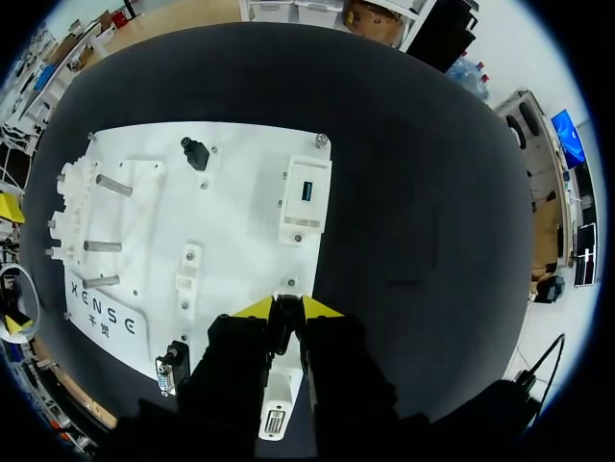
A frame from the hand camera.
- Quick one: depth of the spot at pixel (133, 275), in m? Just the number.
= 0.126
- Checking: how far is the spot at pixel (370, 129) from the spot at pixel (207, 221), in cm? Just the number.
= 16.0
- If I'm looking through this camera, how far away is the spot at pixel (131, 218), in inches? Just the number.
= 5.2
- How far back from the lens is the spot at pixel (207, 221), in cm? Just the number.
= 13.9
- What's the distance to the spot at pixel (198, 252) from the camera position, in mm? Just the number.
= 136
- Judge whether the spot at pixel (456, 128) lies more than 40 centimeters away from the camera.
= No.
